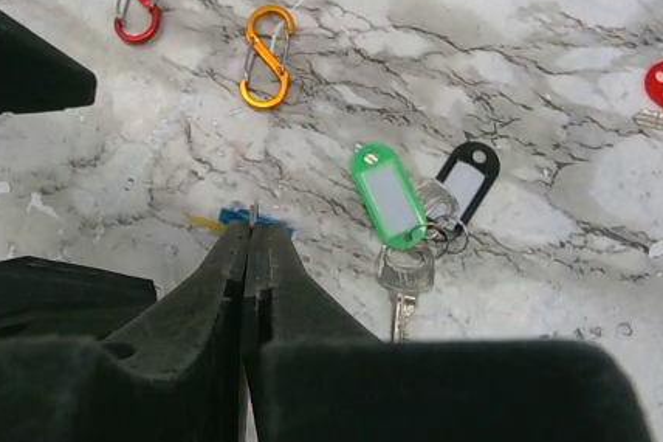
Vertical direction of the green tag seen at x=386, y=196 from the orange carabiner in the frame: down
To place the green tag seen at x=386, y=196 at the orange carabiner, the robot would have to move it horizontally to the left in the image.
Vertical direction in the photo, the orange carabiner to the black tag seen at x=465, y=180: down.
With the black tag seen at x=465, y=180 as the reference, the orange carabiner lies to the left in the picture.
